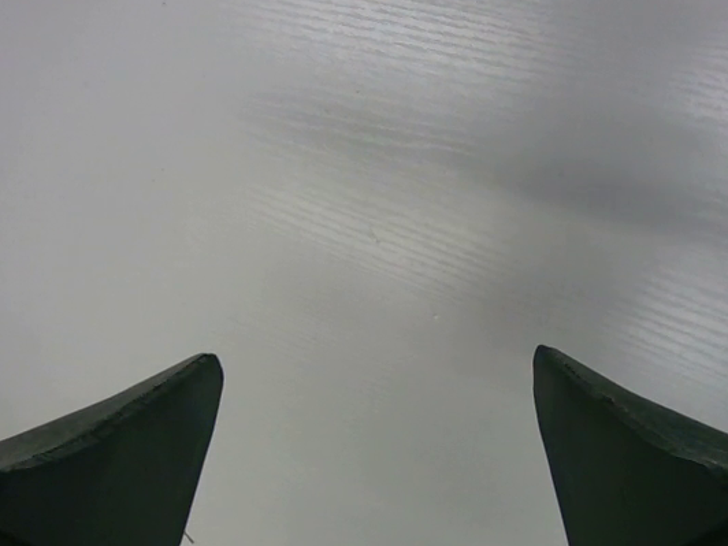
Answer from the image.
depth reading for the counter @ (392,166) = 22 centimeters
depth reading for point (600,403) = 10 centimeters
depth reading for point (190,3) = 24 centimeters
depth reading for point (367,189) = 23 centimeters
